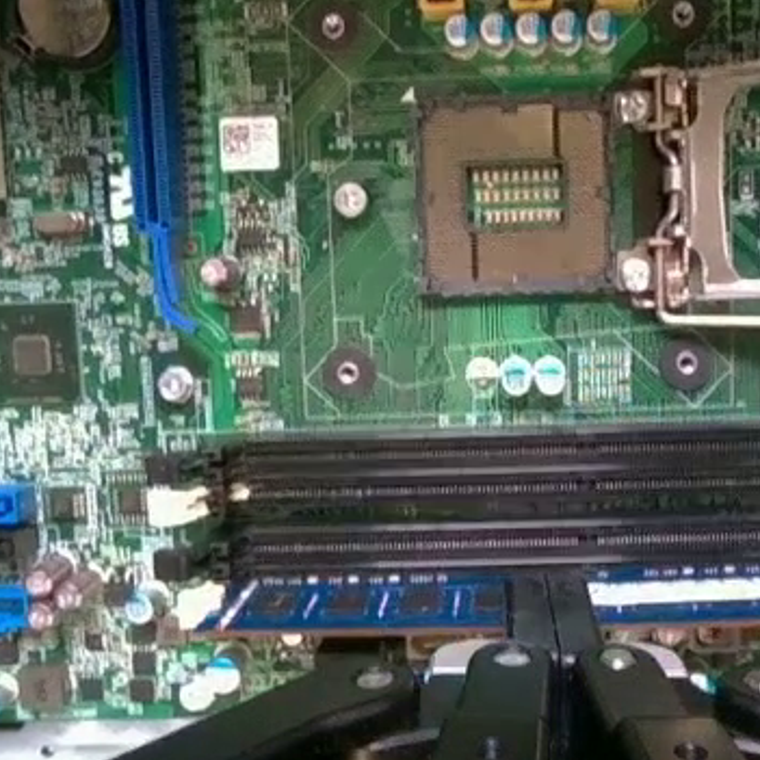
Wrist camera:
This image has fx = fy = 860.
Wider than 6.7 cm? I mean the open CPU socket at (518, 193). No.
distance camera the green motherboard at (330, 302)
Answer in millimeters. 189 mm.
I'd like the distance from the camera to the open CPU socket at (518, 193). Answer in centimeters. 18.5 cm.
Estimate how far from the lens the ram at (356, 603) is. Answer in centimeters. 17.7 cm.
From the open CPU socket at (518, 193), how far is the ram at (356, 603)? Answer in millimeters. 93 mm.
